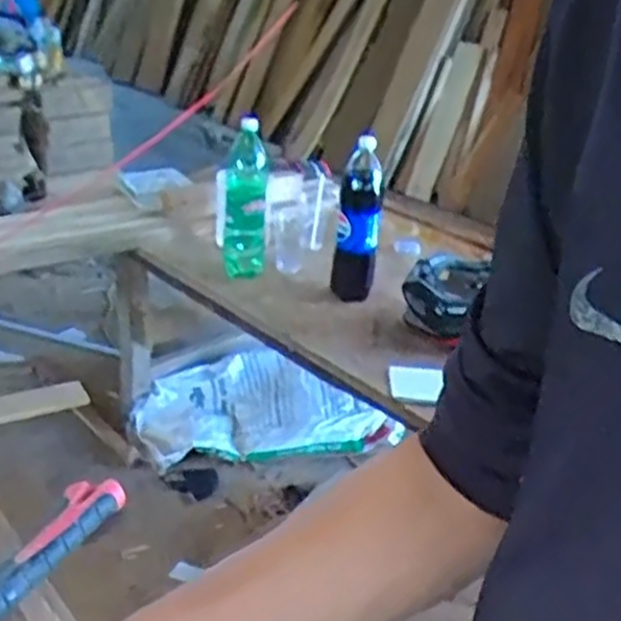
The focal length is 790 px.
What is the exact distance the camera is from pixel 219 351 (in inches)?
89.40

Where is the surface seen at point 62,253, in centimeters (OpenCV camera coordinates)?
(-55.9, -12.9, 176.9)

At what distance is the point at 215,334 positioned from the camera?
224.8 cm

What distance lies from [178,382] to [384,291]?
79.9 centimetres

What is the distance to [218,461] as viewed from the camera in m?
2.071

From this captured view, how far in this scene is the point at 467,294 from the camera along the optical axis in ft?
5.122

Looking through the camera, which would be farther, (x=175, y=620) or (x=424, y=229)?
(x=424, y=229)

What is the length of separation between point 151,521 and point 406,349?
81.4cm

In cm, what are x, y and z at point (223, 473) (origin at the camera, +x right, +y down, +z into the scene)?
(-22.4, 42.0, 203.7)

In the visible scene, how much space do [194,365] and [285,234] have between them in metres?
0.564

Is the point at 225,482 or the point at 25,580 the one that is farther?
the point at 225,482

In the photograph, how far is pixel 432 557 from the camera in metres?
0.409

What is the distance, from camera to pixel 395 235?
2.012 meters

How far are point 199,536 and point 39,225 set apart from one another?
2.628 feet

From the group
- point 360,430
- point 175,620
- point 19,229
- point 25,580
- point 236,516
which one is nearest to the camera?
point 175,620

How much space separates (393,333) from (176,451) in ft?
2.727

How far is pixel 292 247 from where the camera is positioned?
1825 mm

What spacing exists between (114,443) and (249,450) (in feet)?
1.187

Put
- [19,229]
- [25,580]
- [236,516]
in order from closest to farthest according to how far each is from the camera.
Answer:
[25,580], [19,229], [236,516]

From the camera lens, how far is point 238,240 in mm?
1722

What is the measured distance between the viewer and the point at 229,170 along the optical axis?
69.11 inches

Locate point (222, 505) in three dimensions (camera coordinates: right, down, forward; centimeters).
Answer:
(-21.5, 47.9, 193.8)

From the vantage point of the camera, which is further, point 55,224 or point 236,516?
point 236,516
